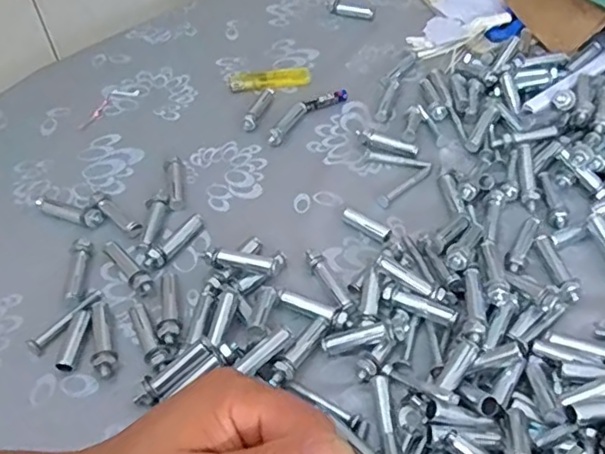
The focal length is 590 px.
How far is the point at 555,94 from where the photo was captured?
0.488m

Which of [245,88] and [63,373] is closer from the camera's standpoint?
[63,373]

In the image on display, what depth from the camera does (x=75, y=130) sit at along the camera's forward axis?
525 mm

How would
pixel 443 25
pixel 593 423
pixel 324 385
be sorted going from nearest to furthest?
pixel 593 423 → pixel 324 385 → pixel 443 25

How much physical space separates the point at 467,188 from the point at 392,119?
114 mm

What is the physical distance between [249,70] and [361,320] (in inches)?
12.39

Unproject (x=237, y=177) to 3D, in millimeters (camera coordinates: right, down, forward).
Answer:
(-53, -41, 482)

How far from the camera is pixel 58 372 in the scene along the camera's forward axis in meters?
0.370

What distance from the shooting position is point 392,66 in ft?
1.858

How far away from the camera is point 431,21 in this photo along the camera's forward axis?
24.31 inches

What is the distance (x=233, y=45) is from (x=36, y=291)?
32.5 centimetres

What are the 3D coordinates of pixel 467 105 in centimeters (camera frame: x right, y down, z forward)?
(14.7, -10.8, 51.7)

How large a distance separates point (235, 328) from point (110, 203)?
0.154 meters

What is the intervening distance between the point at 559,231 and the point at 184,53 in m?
0.401

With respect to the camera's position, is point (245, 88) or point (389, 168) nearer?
point (389, 168)

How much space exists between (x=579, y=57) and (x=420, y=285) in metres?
0.310

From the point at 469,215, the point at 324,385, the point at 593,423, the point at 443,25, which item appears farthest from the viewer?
the point at 443,25

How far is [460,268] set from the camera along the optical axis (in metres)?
0.379

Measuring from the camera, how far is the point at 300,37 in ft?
2.033

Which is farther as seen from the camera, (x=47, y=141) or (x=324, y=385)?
(x=47, y=141)

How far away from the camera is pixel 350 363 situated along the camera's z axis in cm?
36.2

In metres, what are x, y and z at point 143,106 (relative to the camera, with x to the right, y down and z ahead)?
(-0.147, -0.112, 0.547)

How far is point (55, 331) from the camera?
386mm
